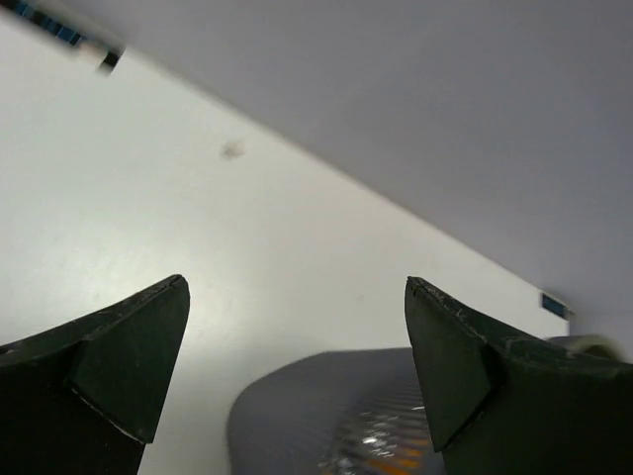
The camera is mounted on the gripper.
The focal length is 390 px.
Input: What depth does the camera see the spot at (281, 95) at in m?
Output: I'd say 0.454 meters.
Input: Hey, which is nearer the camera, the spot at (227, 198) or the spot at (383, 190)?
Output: Pretty sure it's the spot at (227, 198).
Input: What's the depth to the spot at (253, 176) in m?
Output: It's about 0.493 meters away.
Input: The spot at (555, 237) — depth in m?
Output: About 0.617 meters from the camera.
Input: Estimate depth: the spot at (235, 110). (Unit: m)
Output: The camera is 0.494 meters from the spot at (235, 110).
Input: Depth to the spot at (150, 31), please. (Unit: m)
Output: 0.404 meters.
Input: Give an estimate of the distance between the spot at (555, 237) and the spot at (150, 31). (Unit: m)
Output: The distance is about 0.638 meters.
